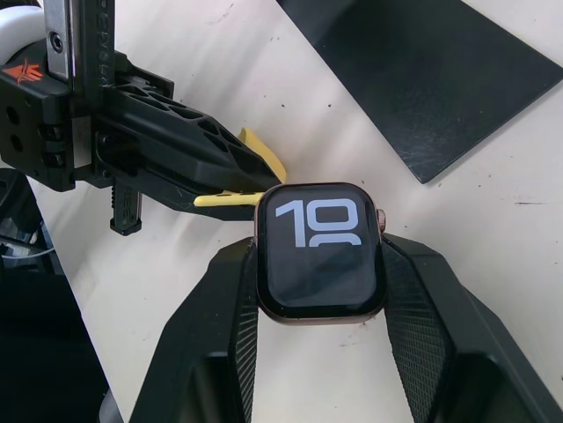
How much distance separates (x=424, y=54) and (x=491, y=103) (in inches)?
1.48

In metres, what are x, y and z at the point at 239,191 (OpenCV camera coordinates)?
(-0.014, -0.007, 0.120)

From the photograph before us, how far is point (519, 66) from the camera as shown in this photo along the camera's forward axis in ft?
0.403

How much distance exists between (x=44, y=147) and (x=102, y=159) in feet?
0.062

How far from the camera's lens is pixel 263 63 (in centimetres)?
20.9

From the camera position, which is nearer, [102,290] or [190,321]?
[190,321]

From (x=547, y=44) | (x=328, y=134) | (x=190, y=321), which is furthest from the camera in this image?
(x=328, y=134)

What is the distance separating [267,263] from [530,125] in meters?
0.104

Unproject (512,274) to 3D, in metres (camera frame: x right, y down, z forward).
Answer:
(0.076, 0.021, 0.113)

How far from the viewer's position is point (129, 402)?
20.2 cm

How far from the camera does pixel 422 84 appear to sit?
0.143m

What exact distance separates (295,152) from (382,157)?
46 mm

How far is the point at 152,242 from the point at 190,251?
0.126ft

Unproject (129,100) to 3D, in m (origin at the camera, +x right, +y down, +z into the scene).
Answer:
(-0.053, -0.039, 0.122)

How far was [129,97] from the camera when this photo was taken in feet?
0.402

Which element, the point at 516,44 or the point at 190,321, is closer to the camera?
the point at 190,321

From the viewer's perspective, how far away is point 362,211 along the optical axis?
0.097 metres

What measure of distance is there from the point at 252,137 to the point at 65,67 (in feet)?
0.265

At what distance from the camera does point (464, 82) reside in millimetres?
133

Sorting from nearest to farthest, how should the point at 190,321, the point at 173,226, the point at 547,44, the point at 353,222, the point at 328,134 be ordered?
the point at 190,321 < the point at 353,222 < the point at 547,44 < the point at 328,134 < the point at 173,226

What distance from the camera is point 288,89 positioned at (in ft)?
0.629

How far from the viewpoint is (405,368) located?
3.06 inches

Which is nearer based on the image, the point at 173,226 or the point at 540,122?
the point at 540,122
